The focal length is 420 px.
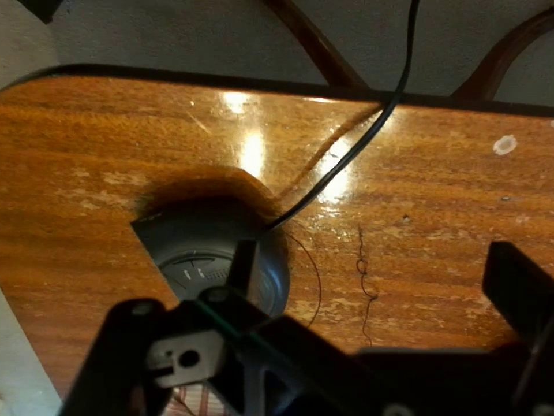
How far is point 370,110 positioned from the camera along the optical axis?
0.910 feet

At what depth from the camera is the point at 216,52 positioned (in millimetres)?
995

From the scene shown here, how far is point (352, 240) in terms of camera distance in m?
0.351

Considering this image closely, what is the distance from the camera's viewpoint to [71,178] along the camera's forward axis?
12.80 inches

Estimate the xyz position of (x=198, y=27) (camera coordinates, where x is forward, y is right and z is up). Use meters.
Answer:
(0.964, -0.175, 0.407)

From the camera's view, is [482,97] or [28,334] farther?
[482,97]

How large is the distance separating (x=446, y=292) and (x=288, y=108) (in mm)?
232

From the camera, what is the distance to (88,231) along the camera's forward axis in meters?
0.360

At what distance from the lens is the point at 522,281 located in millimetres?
124

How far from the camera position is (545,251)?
0.349m

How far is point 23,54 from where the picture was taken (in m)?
1.022

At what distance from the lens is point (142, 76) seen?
0.908ft

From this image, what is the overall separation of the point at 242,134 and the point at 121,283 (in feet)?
0.664

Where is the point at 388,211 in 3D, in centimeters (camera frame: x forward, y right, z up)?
(33.0, 8.7, -0.3)

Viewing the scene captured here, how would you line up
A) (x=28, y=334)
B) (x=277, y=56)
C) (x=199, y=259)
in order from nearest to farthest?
(x=199, y=259) < (x=28, y=334) < (x=277, y=56)

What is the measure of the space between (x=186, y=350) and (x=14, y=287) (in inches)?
15.24

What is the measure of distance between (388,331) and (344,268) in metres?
0.106

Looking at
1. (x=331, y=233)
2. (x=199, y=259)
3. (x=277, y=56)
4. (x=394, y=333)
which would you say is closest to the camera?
(x=199, y=259)

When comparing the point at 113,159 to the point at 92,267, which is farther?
the point at 92,267

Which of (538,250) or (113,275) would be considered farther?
(113,275)

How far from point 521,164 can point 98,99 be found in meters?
0.295

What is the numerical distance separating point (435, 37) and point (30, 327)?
3.088 ft

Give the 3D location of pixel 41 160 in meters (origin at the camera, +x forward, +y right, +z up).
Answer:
(0.316, -0.172, 0.035)
